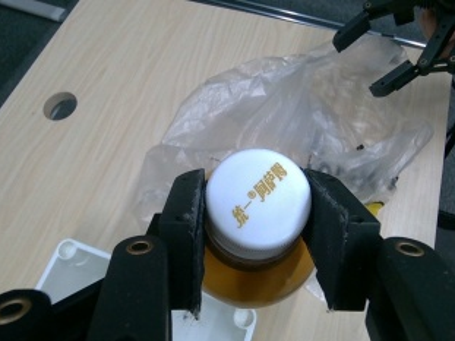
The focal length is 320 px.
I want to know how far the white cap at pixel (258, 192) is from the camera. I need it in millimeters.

approx. 92 millimeters

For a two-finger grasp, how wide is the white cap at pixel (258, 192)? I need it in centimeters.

approx. 3.0 centimeters

